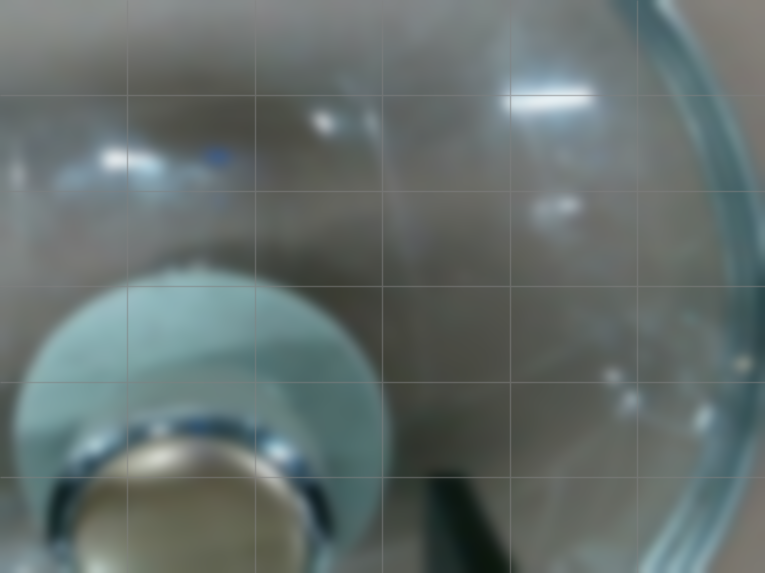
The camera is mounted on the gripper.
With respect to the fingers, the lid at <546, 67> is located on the right.
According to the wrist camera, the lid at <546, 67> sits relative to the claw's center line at 3.2in up.
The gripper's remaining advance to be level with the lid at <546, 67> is 1.1in.
